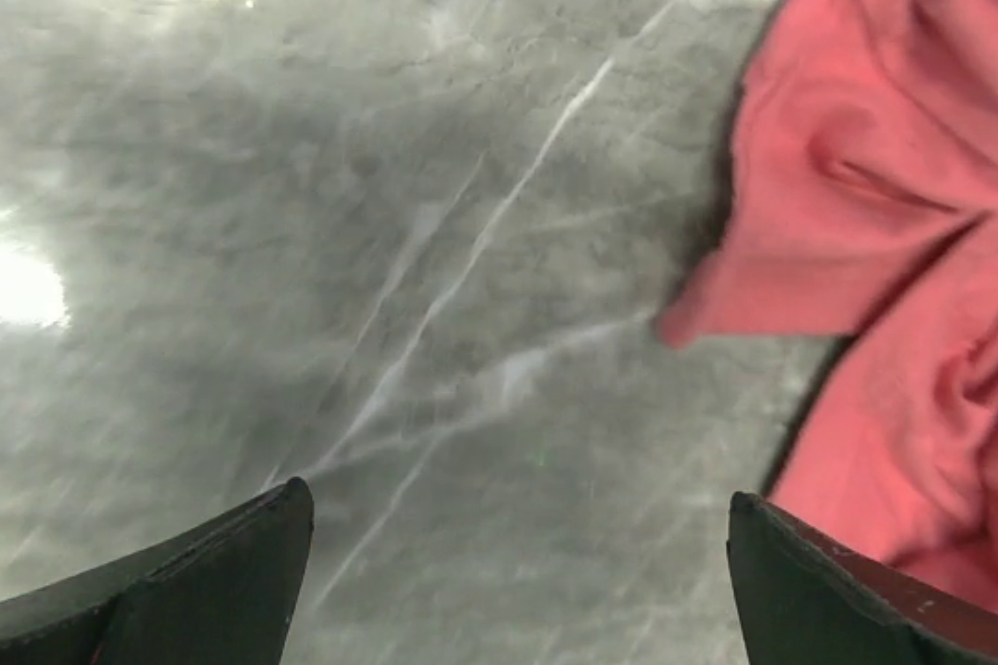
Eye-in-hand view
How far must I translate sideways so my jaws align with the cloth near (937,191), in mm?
Estimate: 100 millimeters right.

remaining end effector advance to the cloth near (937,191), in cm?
About 7.3 centimeters along the axis.

